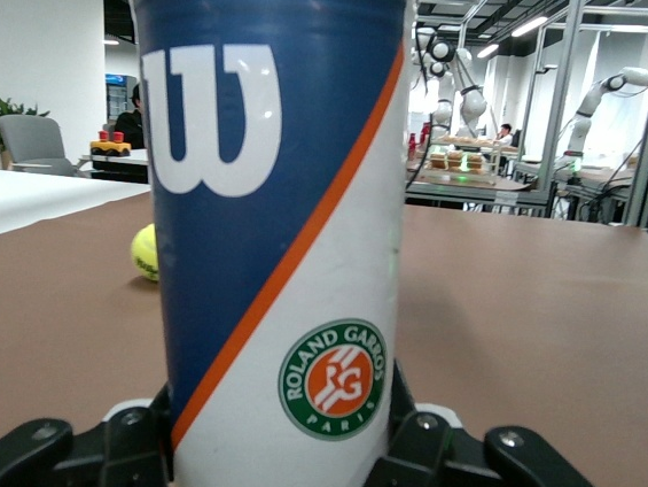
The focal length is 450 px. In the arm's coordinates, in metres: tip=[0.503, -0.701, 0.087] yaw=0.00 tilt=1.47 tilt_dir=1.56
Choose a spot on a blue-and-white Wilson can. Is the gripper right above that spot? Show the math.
Blue-and-white Wilson can: at (273, 47)
Going straight down, the gripper lands: below the picture
Error right in the picture ≈ -0.006 m
Error up in the picture ≈ -0.060 m (measured in the arm's xy plane; from this camera angle, the point appears above the landing spot)
Picture right, in the arm's axes = (cos(yaw), sin(yaw)) = (cos(0.00), sin(0.00)) = (1.000, 0.000)
Picture up, in the arm's axes = (-sin(yaw), cos(yaw)) = (0.000, 1.000)
Move = error right × picture right + error up × picture up = -0.006 × (1.000, 0.000) + (-0.060) × (0.000, 1.000) = (-0.006, -0.060) m
Target = tip + move = (0.503, -0.701) + (-0.006, -0.060) = (0.497, -0.761) m
Distance to move = √((-0.006)² + (-0.060)²) = 0.060 m
Lined up (within 0.02 m)? 0.060 ≥ 0.02, so no
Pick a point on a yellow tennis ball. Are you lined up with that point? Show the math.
Yellow tennis ball: at (143, 244)
Going straight down, the gripper lands: below the picture
Error right in the picture ≈ -0.168 m
Error up in the picture ≈ 0.299 m
Picture right, in the arm's axes = (cos(yaw), sin(yaw)) = (cos(0.00), sin(0.00)) = (1.000, 0.000)
Picture up, in the arm's axes = (-sin(yaw), cos(yaw)) = (0.000, 1.000)
Move = error right × picture right + error up × picture up = -0.168 × (1.000, 0.000) + 0.299 × (0.000, 1.000) = (-0.168, 0.299) m
Target = tip + move = (0.503, -0.701) + (-0.168, 0.299) = (0.335, -0.402) m
Distance to move = √((-0.168)² + 0.299²) = 0.343 m
Lined up (within 0.02 m)? 0.343 ≥ 0.02, so no
